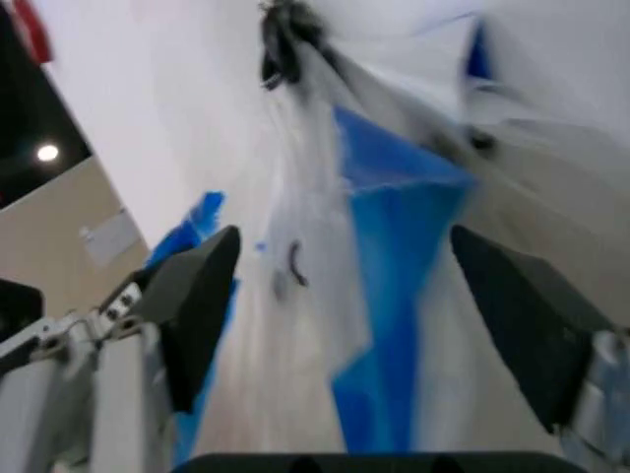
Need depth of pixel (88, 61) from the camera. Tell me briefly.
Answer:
71.1 cm from the camera.
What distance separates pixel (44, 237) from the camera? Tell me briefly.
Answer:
About 200.0 cm from the camera.
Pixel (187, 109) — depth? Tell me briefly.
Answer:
Estimated at 50.1 cm.
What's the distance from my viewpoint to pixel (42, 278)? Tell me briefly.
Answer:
192.4 cm or so.
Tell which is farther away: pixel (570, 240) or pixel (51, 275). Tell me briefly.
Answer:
Pixel (51, 275) is further away.
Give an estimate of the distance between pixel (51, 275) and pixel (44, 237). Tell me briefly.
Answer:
~20.1 cm
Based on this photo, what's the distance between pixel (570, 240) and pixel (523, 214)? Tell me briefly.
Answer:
That's roughly 2.8 cm.
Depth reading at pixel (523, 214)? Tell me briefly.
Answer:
The camera is 20.9 cm from pixel (523, 214).
